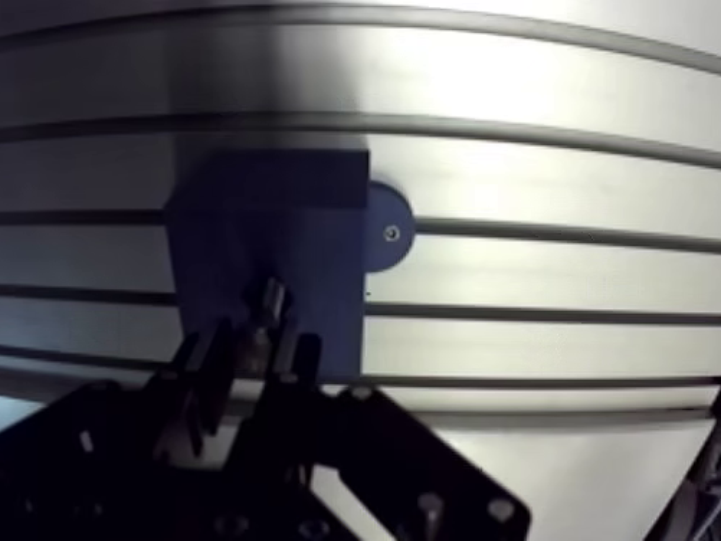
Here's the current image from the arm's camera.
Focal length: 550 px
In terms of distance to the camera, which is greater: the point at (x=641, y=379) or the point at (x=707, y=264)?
It would be the point at (x=641, y=379).
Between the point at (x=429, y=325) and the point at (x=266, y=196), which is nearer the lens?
Should be the point at (x=266, y=196).
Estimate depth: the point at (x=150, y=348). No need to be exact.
Its depth is about 31 cm.
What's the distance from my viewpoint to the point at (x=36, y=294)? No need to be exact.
I'd say 30 cm.
